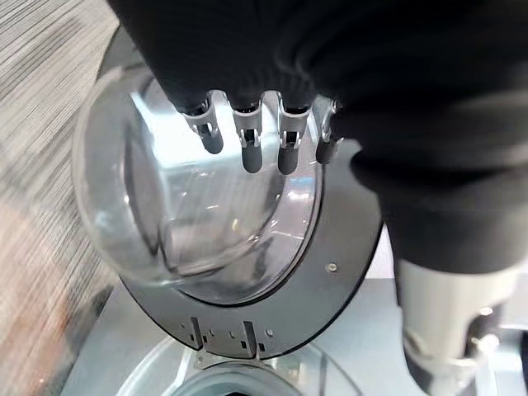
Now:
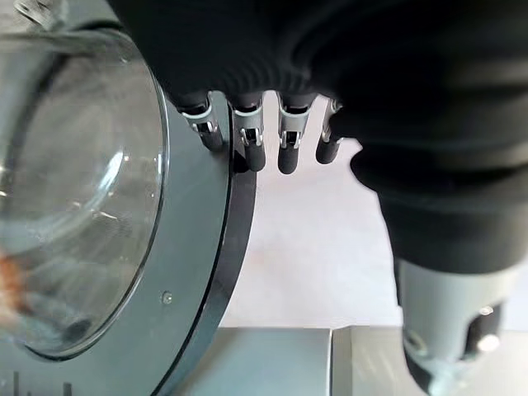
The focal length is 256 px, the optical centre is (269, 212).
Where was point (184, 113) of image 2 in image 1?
on the gripper
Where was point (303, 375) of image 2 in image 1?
[383, 309]
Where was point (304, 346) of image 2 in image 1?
[381, 290]
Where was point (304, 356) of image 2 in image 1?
[382, 297]
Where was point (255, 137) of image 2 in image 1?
on the gripper
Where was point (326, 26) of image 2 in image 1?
on the gripper
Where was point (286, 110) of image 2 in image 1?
on the gripper
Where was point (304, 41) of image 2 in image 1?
on the gripper
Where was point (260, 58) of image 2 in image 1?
on the gripper
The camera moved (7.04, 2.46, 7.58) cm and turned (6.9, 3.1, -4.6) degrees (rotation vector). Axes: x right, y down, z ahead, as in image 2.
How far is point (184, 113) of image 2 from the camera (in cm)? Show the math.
Same point in image 1: it moves with the camera, so can't triangulate
Depth ~ 12.0 cm
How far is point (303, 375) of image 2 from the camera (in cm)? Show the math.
Same point in image 1: (383, 309)
Lens distortion: small
With the camera's turn undone = (383, 309) rotated by (-6.9, -3.1, 4.6) degrees = (363, 352)
Disparity in x = 363 - 303 = 60 px
Pixels from centre = 363 - 269 = 94 px
Depth = (focal length * move right - pixels from centre * move ahead) / disparity = (256 * 7.04 - 94 * 7.58) / 60 = (1802.24 - 712.52) / 60 = 1089.72 / 60 = 18.2 cm
